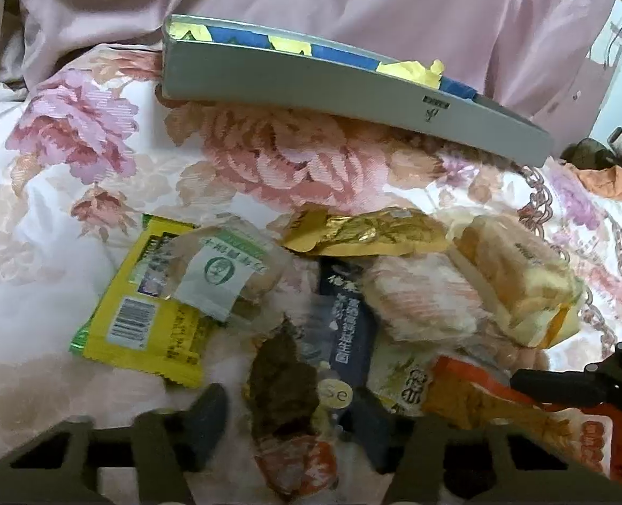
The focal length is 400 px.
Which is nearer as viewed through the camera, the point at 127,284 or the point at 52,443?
the point at 52,443

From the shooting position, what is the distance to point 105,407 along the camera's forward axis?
13.0cm

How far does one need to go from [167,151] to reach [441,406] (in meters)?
0.243

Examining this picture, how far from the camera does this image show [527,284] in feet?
0.721

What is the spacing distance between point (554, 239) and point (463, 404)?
11.25 inches

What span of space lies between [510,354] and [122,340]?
21.8 centimetres

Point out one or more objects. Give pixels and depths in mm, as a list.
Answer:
- yellow packet (141, 318): 159 mm
- dark blue bar (347, 318): 207 mm
- green-label cake (226, 270): 171 mm
- grey tray (339, 88): 235 mm
- pink round packet (424, 297): 207 mm
- gold wrapper (365, 238): 248 mm

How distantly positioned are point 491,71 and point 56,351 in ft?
2.750

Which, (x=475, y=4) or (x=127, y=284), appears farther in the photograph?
(x=475, y=4)

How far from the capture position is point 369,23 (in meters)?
0.542

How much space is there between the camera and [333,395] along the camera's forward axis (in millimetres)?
150

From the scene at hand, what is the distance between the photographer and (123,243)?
0.682 feet

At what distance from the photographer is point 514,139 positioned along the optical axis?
1.013 feet

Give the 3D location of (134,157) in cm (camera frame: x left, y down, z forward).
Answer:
(12.5, -7.1, 26.2)

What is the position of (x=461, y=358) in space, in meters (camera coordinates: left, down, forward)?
(-0.088, 0.059, 0.214)

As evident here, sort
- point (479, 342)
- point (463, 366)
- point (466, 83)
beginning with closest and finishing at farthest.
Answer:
point (463, 366) < point (479, 342) < point (466, 83)

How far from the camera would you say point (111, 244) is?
0.667ft

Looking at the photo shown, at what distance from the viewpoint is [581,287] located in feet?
0.715
